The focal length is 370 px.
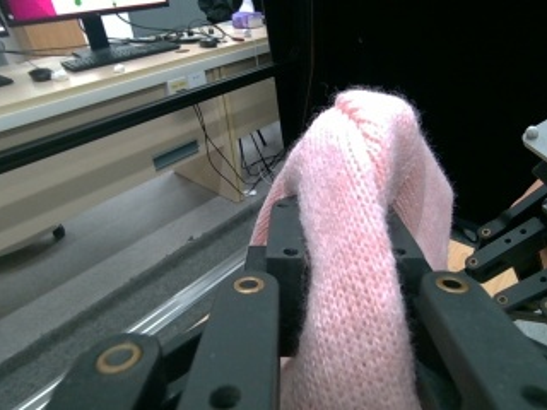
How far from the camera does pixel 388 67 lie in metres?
1.210

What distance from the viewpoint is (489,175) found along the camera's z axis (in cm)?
115.3

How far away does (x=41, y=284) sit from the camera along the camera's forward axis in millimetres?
1498

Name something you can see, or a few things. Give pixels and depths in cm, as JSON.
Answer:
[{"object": "knit", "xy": [359, 248], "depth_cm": 8.1}]

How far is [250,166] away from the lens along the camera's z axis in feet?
7.083

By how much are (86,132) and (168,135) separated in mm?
584

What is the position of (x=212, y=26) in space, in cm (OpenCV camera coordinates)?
(-30.7, -91.2, 190.3)

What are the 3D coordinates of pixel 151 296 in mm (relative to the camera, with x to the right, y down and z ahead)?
(-451, 339, 1395)

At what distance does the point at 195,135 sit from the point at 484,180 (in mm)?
1108

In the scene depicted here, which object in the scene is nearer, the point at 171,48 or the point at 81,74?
the point at 81,74

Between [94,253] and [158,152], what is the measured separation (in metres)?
0.543

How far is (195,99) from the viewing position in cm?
111.4

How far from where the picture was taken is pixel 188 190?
200.0 centimetres

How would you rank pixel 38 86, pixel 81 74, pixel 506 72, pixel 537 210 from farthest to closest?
pixel 81 74, pixel 38 86, pixel 506 72, pixel 537 210

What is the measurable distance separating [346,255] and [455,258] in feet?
1.944

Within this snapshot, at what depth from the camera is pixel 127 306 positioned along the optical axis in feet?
4.477

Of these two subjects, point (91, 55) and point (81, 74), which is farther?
point (91, 55)

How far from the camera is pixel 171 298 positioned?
138.2cm
